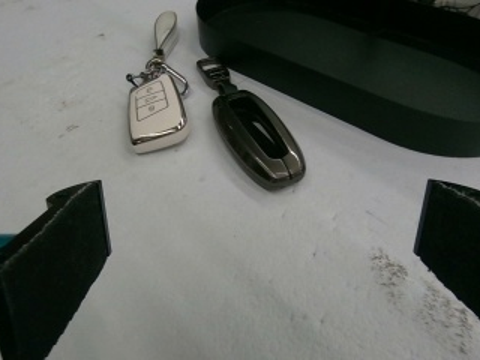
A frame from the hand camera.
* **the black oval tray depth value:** 27.1 cm
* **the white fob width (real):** 3.8 cm
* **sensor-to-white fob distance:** 21.2 cm
